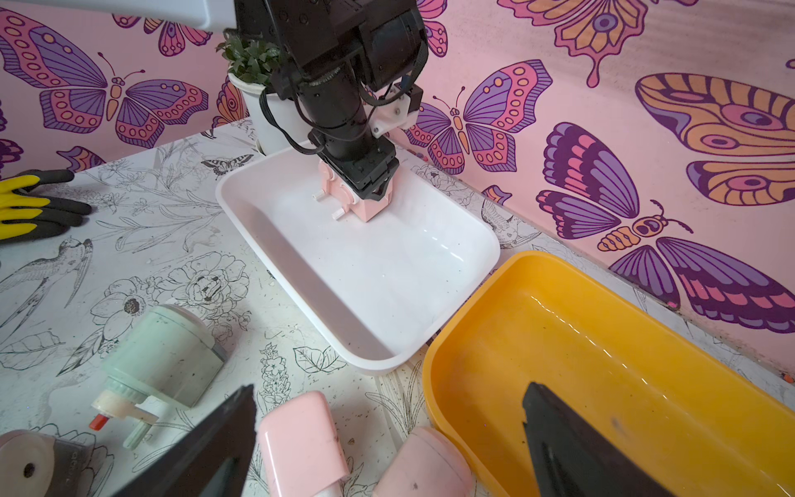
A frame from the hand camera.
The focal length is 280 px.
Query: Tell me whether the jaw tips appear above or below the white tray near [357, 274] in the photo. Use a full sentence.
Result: The jaw tips appear below the white tray near [357, 274] in the photo.
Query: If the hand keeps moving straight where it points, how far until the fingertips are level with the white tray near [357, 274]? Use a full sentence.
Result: Moving straight along its axis, the tool tip reaches the level of the white tray near [357, 274] after 277 mm.
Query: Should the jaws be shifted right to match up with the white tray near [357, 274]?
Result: No.
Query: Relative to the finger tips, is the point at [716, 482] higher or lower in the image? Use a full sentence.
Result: The point at [716, 482] is lower in the image.
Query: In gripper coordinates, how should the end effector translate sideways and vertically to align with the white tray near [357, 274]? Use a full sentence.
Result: To line the gripper up with the white tray near [357, 274] in its own frame, it should move 51 mm left and 127 mm down.
